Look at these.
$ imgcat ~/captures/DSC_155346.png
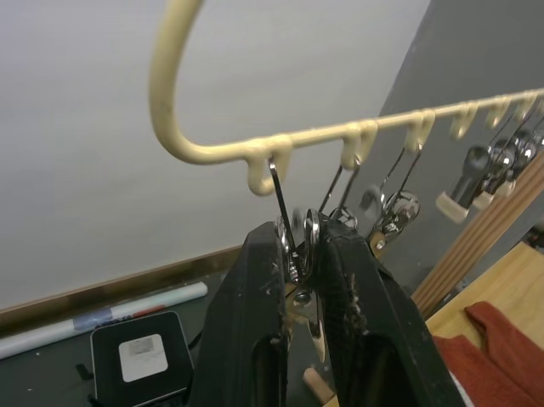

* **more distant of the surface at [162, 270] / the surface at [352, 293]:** The surface at [162, 270].
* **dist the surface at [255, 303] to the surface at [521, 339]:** 0.466 m.
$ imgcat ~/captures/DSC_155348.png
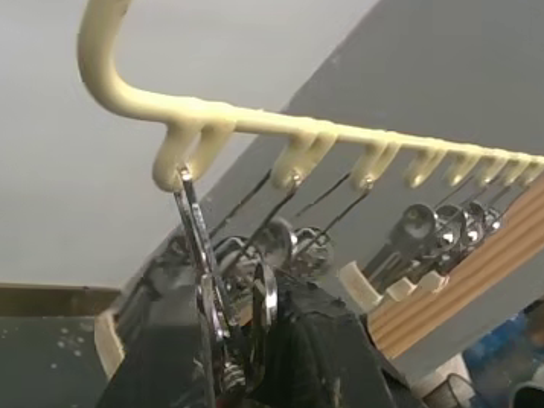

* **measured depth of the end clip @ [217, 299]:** 0.094 m.
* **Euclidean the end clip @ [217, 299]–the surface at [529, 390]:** 0.117 m.
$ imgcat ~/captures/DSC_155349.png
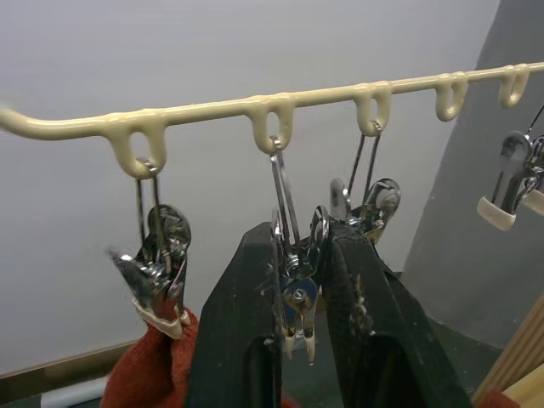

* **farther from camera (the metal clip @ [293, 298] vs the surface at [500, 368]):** The surface at [500, 368].
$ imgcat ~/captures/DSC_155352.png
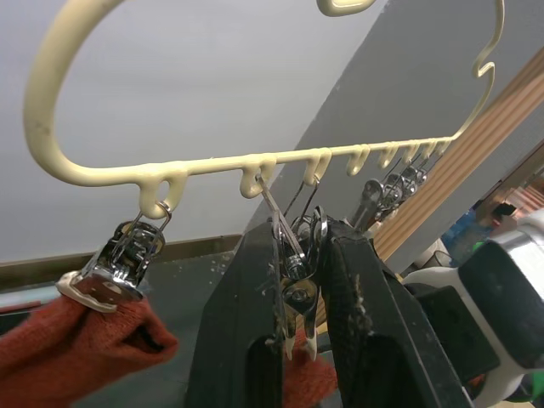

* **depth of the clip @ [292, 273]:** 0.094 m.
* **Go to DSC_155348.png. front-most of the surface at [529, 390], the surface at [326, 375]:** The surface at [326, 375].
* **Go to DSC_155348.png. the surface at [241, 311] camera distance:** 0.101 m.
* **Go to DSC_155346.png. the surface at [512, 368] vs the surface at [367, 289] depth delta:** 0.293 m.
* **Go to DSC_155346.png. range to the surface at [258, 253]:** 0.080 m.
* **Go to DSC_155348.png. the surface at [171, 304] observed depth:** 0.086 m.
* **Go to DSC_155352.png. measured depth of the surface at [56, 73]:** 0.069 m.
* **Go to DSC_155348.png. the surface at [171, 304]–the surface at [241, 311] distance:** 0.018 m.
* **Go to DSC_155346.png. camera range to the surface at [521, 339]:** 0.390 m.
